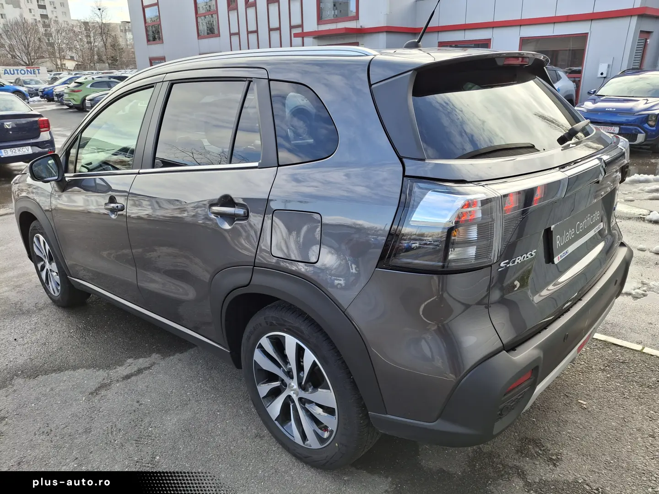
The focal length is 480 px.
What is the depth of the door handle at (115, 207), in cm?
245.2
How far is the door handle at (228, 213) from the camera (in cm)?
177.4
